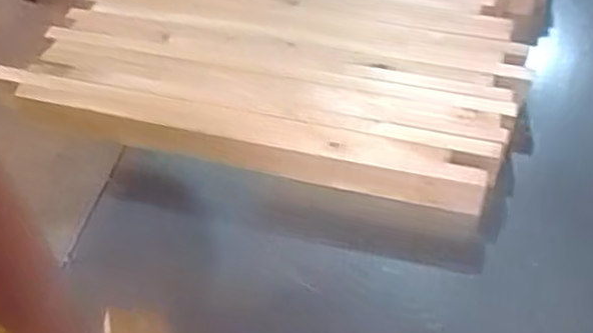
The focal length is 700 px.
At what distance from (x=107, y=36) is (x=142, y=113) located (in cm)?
15.0

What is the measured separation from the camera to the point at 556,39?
2.800 feet

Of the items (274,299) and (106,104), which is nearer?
(274,299)

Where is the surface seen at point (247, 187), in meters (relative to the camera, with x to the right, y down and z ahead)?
(-0.052, 0.022, 0.743)

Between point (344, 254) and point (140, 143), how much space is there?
254 millimetres

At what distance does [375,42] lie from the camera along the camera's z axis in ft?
2.580

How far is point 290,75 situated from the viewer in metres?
0.756

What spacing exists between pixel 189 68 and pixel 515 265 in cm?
39.8

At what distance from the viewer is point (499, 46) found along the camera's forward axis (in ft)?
2.499

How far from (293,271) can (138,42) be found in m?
0.338

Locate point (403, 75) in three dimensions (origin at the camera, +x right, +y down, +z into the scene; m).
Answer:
(0.114, -0.098, 0.746)

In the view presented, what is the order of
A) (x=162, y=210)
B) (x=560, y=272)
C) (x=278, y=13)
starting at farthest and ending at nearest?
1. (x=278, y=13)
2. (x=162, y=210)
3. (x=560, y=272)

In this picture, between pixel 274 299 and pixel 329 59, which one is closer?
pixel 274 299

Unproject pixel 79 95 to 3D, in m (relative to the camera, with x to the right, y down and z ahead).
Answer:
(-0.233, -0.076, 0.753)

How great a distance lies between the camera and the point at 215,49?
789mm

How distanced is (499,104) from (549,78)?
15.3cm

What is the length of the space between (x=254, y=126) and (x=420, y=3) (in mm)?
272

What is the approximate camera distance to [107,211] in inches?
28.26

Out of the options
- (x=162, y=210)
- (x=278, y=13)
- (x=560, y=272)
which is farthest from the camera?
(x=278, y=13)

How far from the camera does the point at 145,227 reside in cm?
70.3

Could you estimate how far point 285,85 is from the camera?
2.447 ft

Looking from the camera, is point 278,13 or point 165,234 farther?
point 278,13

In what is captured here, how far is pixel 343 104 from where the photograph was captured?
72.3cm
